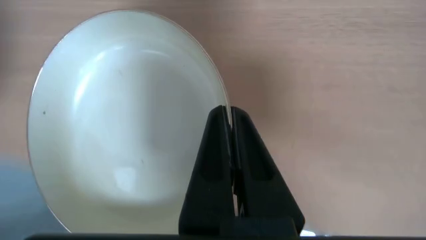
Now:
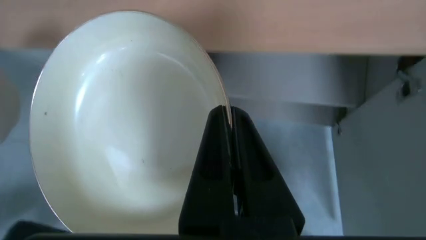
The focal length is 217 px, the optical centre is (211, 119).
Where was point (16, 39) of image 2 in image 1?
out of view
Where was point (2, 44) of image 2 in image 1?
out of view
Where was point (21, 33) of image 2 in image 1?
out of view
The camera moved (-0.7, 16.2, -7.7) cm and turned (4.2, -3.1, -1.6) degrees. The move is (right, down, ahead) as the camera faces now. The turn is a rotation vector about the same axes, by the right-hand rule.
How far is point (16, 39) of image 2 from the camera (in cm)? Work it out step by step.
Same point in image 1: out of view, so can't triangulate
Estimated depth ~ 47.8 cm
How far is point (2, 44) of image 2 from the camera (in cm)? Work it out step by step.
Same point in image 1: out of view, so can't triangulate
Estimated depth ~ 48.9 cm
